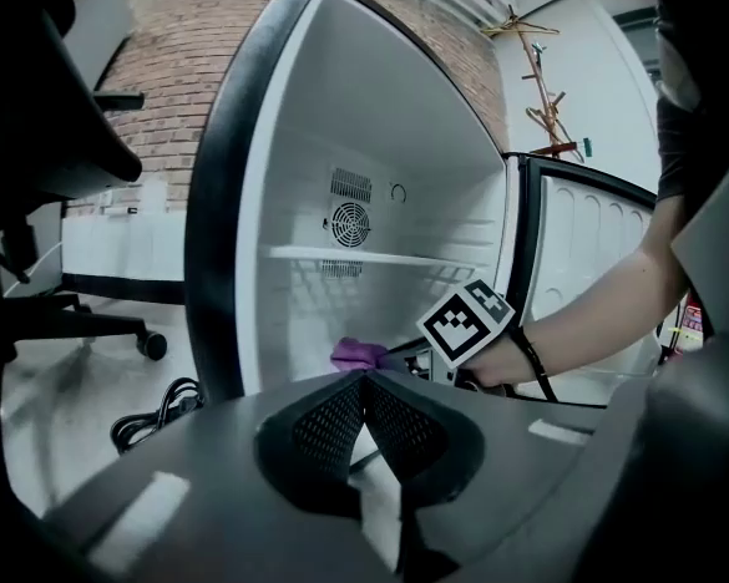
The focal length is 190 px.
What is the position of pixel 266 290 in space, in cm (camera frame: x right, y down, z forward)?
(-15.4, 0.0, 27.5)

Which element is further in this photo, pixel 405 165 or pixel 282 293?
pixel 405 165

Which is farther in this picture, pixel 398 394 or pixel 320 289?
pixel 320 289

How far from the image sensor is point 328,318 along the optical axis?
364mm

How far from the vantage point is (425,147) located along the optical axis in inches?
10.43

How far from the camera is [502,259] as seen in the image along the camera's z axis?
0.945 ft

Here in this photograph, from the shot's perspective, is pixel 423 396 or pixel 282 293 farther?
pixel 282 293

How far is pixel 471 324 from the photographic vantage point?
17.3 centimetres

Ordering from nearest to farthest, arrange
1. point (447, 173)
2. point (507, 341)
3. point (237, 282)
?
point (237, 282) → point (507, 341) → point (447, 173)

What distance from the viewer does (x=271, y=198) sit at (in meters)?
0.242

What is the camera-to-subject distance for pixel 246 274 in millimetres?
72

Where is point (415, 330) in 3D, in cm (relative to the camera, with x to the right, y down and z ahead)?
(12.4, 9.6, 44.9)

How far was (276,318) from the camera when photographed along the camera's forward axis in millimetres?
296

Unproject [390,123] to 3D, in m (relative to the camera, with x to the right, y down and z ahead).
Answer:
(0.039, -0.243, 0.215)

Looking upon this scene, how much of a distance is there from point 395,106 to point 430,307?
1.230ft

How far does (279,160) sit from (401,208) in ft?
0.907

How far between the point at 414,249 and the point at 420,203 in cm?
10.9

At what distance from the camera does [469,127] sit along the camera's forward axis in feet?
0.610

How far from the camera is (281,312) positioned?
300 millimetres

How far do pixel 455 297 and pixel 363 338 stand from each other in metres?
0.288

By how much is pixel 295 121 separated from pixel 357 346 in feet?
1.271

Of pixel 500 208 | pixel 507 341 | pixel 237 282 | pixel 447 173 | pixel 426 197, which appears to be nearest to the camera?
pixel 237 282

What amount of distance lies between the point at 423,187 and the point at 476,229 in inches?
6.36
